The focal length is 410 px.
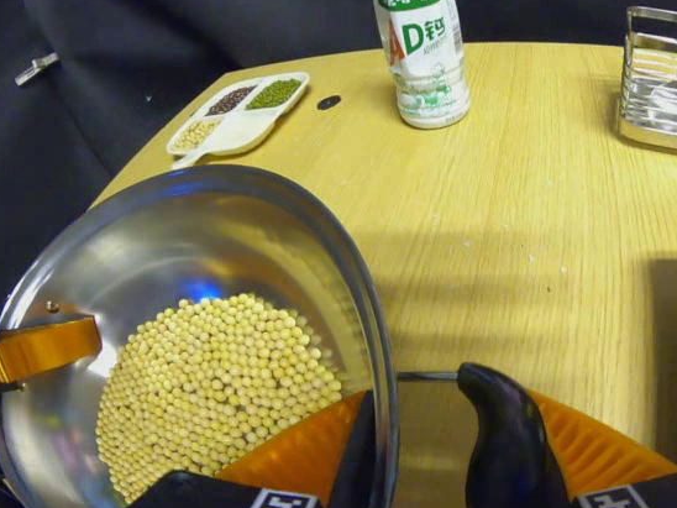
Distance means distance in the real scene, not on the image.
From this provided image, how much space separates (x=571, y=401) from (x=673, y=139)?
0.763 ft

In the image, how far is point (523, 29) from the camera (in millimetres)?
467

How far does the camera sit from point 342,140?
36.1cm

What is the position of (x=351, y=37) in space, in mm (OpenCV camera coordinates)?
(0, -399, 564)

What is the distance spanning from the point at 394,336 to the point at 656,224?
0.605 feet

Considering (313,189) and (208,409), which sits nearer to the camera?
(208,409)

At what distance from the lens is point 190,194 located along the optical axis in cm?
21.5

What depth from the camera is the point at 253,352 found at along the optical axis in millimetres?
220

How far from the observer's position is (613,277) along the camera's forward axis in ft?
0.602

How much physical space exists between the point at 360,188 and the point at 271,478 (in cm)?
25.5

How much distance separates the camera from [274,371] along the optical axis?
209mm

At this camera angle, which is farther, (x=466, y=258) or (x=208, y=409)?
(x=466, y=258)

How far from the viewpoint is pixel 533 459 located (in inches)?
3.28

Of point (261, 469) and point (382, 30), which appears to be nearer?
point (261, 469)

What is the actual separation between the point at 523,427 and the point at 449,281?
0.134 meters

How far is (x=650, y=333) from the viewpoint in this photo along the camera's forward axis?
0.507ft

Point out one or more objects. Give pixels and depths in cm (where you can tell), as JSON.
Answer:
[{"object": "wooden table", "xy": [515, 203], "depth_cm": 24.4}, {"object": "white drink bottle", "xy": [421, 22], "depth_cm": 24.8}, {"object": "steel pot", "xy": [194, 265], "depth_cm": 24.2}, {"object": "wire utensil holder", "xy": [673, 85]}]

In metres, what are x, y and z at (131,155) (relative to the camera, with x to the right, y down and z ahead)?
(-0.524, -0.251, 0.849)
